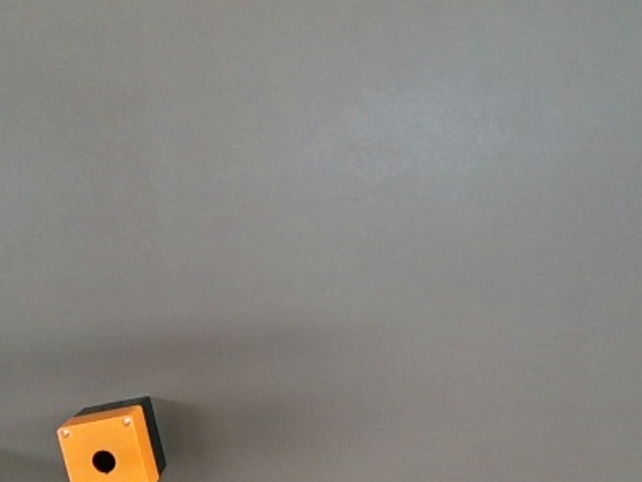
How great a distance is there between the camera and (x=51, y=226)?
61.0 centimetres

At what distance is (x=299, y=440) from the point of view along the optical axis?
618 millimetres

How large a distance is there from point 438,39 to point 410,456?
0.404m

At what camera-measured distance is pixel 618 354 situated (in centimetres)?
61.1

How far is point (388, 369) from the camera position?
61.4 cm

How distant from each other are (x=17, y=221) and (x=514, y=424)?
0.531m

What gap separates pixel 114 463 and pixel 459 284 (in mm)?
367

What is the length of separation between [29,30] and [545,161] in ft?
1.642

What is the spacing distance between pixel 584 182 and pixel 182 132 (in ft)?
1.261

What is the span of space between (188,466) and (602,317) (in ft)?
1.438

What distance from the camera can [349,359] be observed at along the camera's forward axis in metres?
0.614

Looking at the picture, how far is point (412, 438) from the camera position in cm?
61.7

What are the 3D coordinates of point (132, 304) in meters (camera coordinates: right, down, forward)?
(-0.186, 0.063, 0.613)

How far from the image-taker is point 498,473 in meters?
0.618

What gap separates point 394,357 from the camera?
2.012 feet

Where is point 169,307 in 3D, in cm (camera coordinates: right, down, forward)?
(-14.9, 6.6, 61.3)

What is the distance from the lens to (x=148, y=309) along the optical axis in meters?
0.613

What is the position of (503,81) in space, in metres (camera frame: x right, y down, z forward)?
(0.170, -0.147, 0.600)
